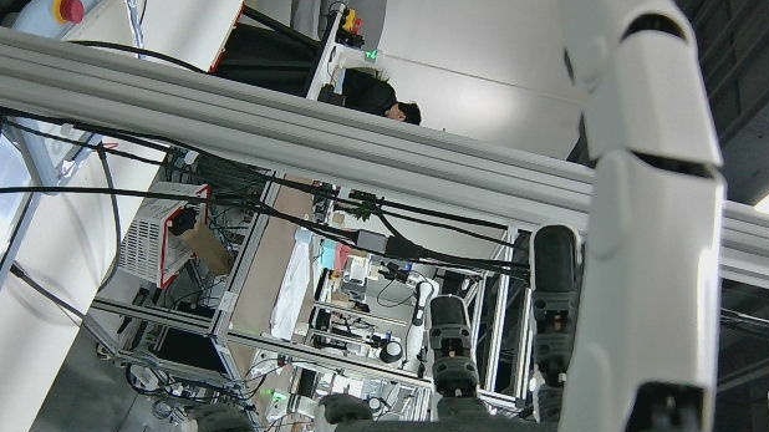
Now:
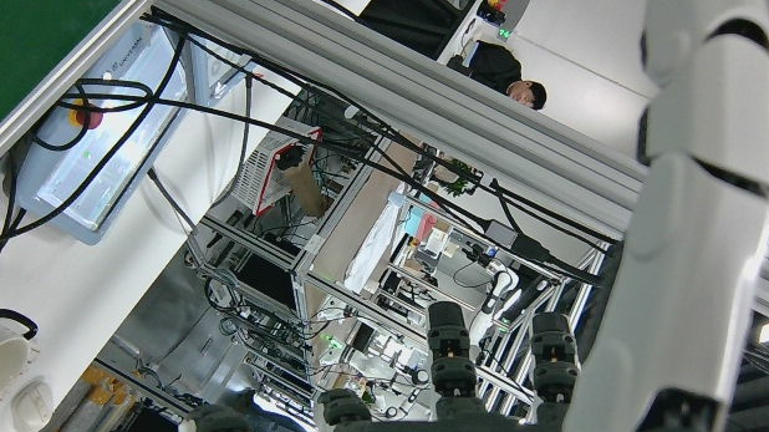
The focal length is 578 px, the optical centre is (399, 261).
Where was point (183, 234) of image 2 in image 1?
[73, 326]
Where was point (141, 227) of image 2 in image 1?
[21, 329]
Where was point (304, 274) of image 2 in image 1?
[224, 334]
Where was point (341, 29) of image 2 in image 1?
[161, 77]
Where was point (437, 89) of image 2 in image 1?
[273, 115]
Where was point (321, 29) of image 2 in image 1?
[140, 81]
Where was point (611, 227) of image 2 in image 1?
[474, 210]
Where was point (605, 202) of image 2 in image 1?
[461, 187]
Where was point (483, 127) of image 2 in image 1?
[327, 143]
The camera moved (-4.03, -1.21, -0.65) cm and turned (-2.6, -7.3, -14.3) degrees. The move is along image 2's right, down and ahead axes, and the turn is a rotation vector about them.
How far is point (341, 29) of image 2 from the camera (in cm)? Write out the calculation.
In image 1: (161, 77)
Lens distortion: small
With the camera's turn undone = (161, 77) rotated by (2.6, 7.3, 14.3) degrees = (293, 12)
Shift in x = 293 - 341 = -48 px
Pixels from centre = 293 - 399 = -106 px
Depth = (focal length * move right - pixels from centre * move ahead) / shift = (578 * (-4.03) - (-106) * (-0.65)) / (-48) = (-2329.34 - 68.9) / (-48) = -2398.24 / (-48) = 50.0 cm
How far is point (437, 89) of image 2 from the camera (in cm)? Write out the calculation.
In image 1: (273, 115)
Lens distortion: small
With the camera's turn undone = (273, 115) rotated by (2.6, 7.3, 14.3) degrees = (389, 72)
Shift in x = 389 - 437 = -48 px
Pixels from centre = 389 - 399 = -10 px
Depth = (focal length * move right - pixels from centre * move ahead) / shift = (578 * (-4.03) - (-10) * (-0.65)) / (-48) = (-2329.34 - 6.5) / (-48) = -2335.84 / (-48) = 48.7 cm
